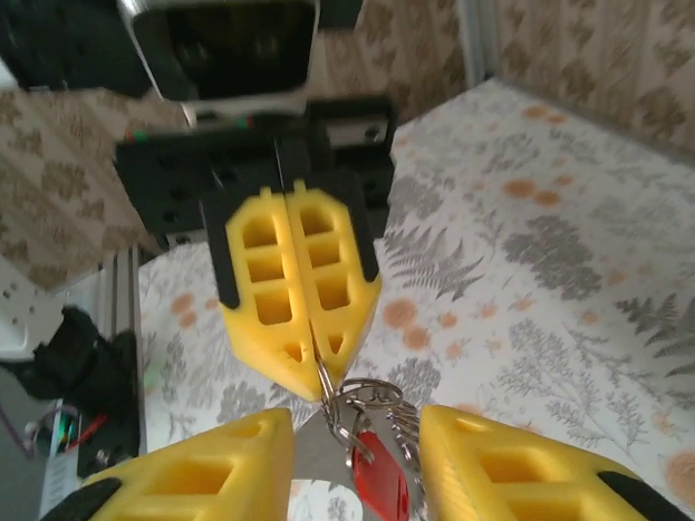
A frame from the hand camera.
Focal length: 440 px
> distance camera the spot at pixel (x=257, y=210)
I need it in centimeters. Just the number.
13.5
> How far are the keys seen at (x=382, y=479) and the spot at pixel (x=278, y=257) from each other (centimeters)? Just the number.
7.7
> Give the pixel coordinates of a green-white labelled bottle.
not in the image
